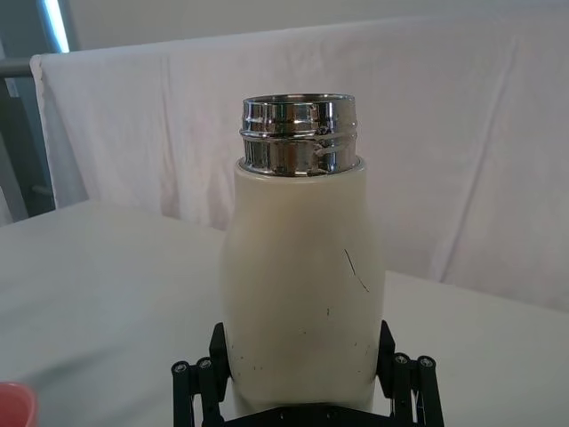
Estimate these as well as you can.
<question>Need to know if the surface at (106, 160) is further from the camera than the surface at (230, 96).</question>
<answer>yes</answer>
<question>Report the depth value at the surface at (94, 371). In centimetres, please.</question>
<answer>30.9 cm</answer>
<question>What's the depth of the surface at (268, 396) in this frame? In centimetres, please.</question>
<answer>14.2 cm</answer>
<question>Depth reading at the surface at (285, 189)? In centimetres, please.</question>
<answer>11.4 cm</answer>
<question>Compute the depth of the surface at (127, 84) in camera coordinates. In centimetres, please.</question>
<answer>68.3 cm</answer>
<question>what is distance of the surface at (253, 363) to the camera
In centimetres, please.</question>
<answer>14.0 cm</answer>
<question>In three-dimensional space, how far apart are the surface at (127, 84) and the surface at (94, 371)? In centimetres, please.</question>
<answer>56.7 cm</answer>
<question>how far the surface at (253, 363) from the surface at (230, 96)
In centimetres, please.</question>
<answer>51.0 cm</answer>
